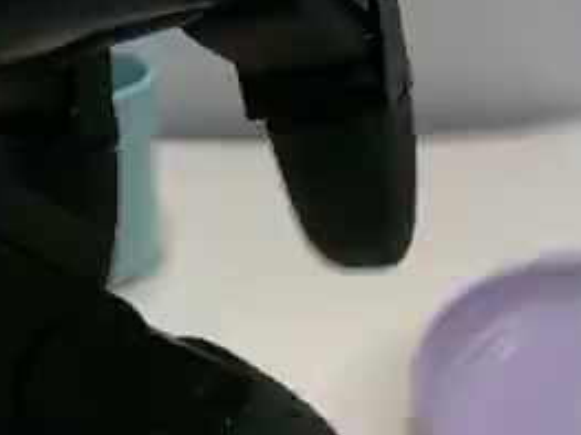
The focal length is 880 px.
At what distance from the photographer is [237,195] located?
0.45 metres

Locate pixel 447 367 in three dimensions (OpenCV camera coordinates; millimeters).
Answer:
(56, 54, 315)

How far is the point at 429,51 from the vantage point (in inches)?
21.36

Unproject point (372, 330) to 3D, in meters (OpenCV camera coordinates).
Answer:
(0.033, 0.046, 0.354)

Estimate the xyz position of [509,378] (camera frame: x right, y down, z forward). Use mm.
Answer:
(79, 58, 316)

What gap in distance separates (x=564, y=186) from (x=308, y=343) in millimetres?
182

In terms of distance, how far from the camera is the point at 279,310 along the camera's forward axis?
366mm

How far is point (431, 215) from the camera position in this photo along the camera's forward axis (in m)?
0.43

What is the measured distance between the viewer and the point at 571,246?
1.337ft

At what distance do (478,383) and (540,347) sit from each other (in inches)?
1.30

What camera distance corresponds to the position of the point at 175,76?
515mm

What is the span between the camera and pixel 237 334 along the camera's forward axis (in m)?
0.35

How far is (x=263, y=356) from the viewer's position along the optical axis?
341 millimetres

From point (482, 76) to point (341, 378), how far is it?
28.7 cm

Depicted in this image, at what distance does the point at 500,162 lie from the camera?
475 millimetres
